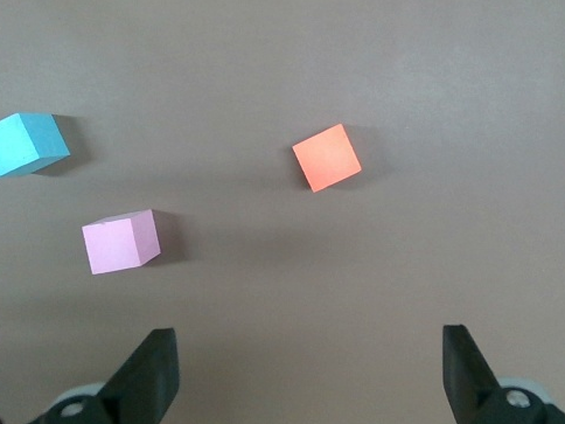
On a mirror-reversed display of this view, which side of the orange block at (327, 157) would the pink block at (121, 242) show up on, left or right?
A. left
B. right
B. right
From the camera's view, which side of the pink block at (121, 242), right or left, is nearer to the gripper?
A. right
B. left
A. right
